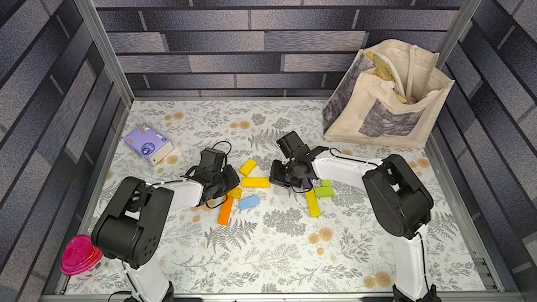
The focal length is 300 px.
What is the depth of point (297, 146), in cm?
81.5
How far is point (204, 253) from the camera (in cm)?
85.5
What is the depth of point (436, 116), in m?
0.964
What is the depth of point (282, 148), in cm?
84.1
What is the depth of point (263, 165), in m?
1.039
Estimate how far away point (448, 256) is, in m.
0.847
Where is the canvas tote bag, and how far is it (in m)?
(385, 92), 0.889 m
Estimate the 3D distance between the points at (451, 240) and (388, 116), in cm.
40.1
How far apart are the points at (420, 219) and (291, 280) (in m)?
0.405
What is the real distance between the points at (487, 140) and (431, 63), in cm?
28.2
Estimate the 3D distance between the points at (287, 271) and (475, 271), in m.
0.513
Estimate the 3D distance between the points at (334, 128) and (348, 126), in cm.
4.9
